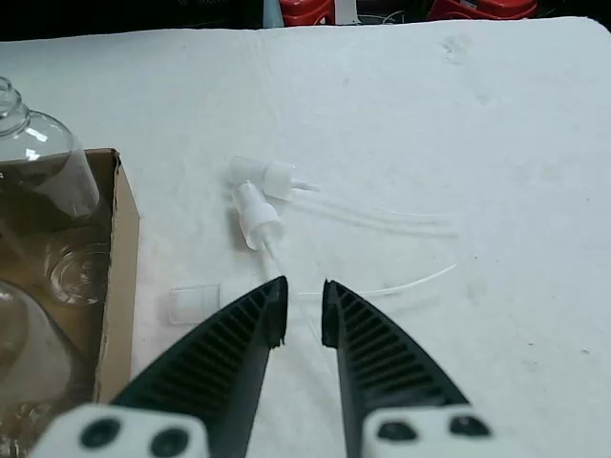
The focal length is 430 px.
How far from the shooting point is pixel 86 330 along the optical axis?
0.21 m

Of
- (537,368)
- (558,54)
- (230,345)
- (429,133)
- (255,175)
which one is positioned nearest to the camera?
(230,345)

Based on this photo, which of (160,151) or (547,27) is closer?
(160,151)

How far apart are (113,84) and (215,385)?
32.0 centimetres

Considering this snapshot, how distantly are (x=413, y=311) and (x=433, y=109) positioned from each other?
0.618 feet

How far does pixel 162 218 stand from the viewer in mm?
257

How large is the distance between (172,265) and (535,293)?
203 millimetres

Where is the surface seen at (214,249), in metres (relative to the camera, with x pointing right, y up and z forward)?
(-0.057, -0.011, 0.246)

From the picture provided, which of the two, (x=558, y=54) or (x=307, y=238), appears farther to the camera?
(x=558, y=54)

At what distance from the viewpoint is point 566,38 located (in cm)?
44.5

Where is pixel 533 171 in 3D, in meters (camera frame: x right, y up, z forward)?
(0.157, 0.042, 0.309)

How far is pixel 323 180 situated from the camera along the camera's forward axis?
287 mm

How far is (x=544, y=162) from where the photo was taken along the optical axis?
316 mm

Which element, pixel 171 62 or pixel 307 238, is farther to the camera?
pixel 171 62

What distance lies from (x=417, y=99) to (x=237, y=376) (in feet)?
1.03

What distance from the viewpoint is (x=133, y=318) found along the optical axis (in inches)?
8.45

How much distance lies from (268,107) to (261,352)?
9.98 inches

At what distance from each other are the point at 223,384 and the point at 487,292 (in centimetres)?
19.0

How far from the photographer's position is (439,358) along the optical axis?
214mm

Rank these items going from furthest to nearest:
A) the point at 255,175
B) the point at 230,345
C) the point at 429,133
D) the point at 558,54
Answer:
the point at 558,54
the point at 429,133
the point at 255,175
the point at 230,345

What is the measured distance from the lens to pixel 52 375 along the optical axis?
182mm

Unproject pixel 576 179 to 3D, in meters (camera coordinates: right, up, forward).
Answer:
(0.186, 0.035, 0.306)

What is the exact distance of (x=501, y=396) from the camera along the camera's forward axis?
0.670ft
